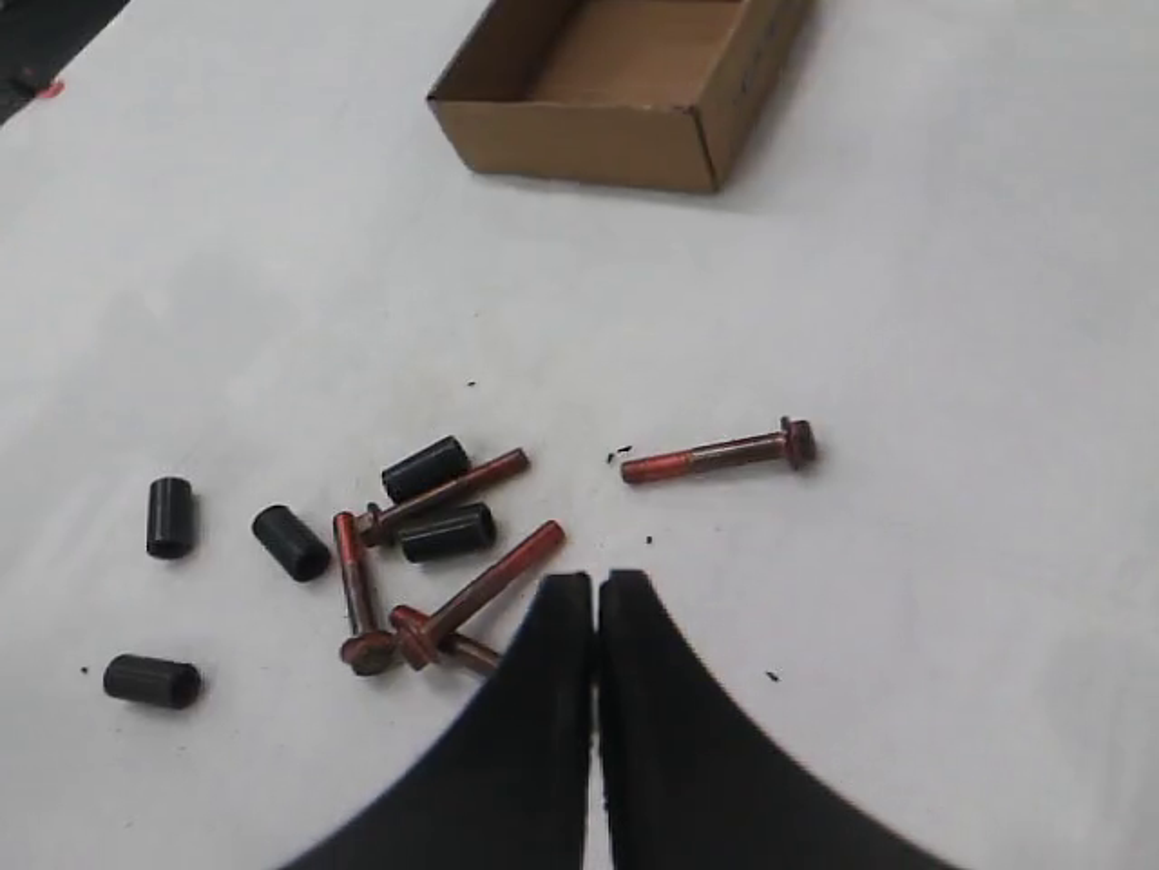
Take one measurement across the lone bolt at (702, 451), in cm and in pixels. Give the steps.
Physical size ≈ 7.0 cm
Edges: (629, 459), (813, 441)
Apparent size = sqrt((813 - 629)^2 + (459 - 441)^2) = 185 px
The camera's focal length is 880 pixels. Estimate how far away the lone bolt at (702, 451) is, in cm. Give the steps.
Distance from the camera = focal length * physical size / apparent size = 880 * 7.0 / 185 = 33.3 cm
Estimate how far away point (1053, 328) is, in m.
0.332
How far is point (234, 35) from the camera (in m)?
0.661
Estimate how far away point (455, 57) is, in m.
0.458
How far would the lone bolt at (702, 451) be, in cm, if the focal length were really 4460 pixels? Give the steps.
Distance from the camera = focal length * physical size / apparent size = 4460 * 7.0 / 185 = 168.8 cm
